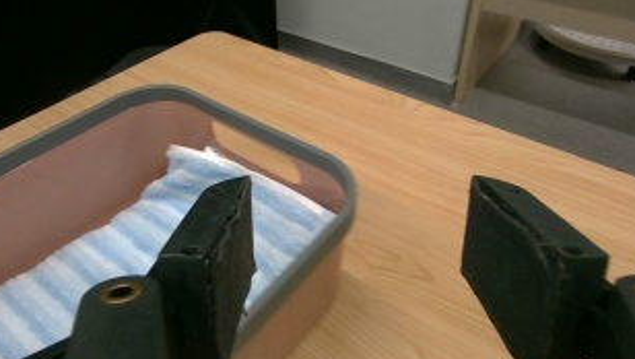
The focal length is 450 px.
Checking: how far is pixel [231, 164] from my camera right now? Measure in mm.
It's 303 mm away.
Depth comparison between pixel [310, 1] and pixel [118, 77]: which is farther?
Pixel [310, 1] lies farther out.
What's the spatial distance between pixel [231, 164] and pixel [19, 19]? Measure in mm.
Estimated: 1184 mm.
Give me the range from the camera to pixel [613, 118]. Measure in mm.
Roughly 1387 mm.
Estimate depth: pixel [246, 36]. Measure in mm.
Roughly 1480 mm from the viewpoint.
